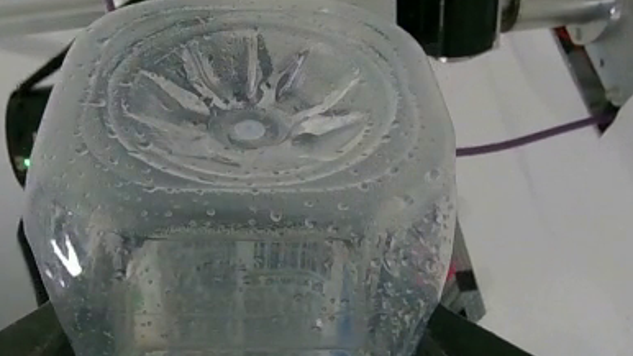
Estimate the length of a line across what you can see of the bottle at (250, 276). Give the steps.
Physical span ~ 5.6 cm
Opposite edges: (43, 276), (445, 276)
Span in the image = 445 - 43 = 402 px
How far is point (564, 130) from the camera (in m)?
0.59
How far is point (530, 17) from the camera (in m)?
0.49
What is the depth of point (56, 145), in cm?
8.8
